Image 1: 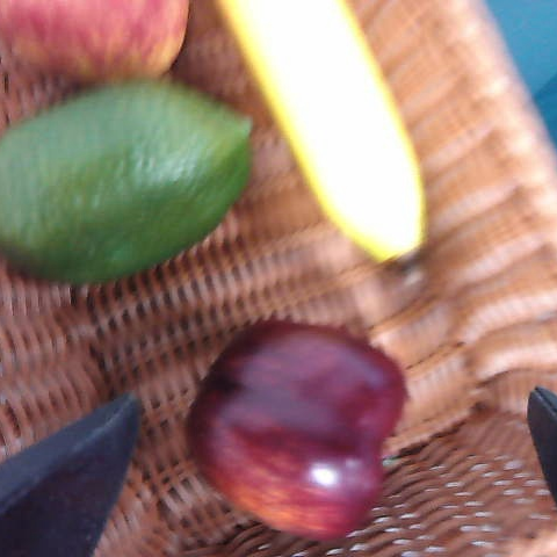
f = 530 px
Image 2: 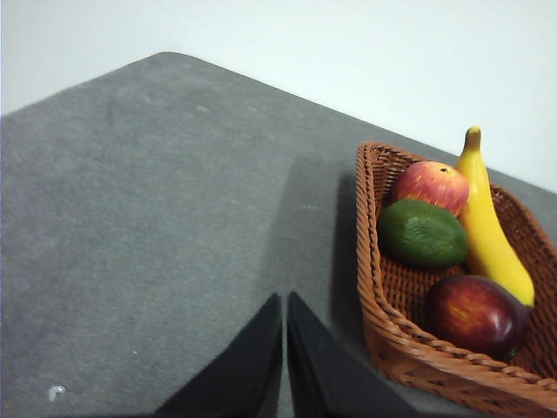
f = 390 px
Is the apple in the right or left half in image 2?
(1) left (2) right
2

